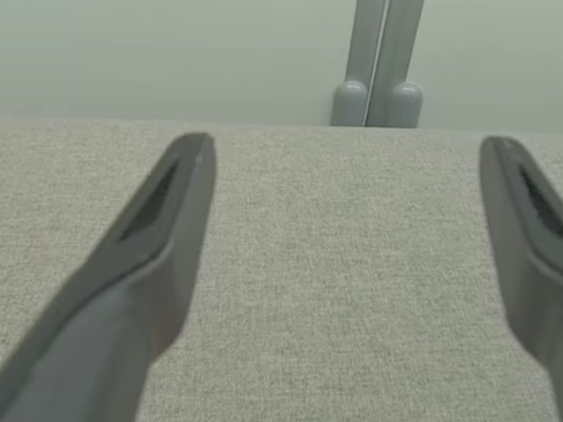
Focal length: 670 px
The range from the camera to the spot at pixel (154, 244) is 0.08 meters.
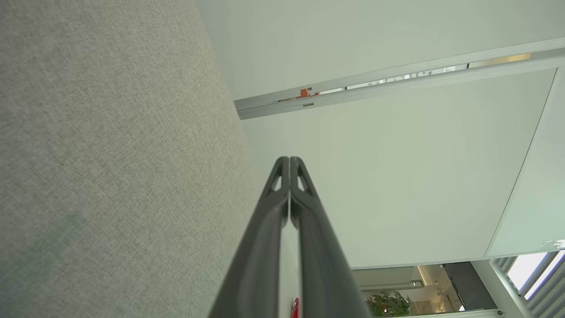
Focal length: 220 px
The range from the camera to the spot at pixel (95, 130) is 0.14 meters.
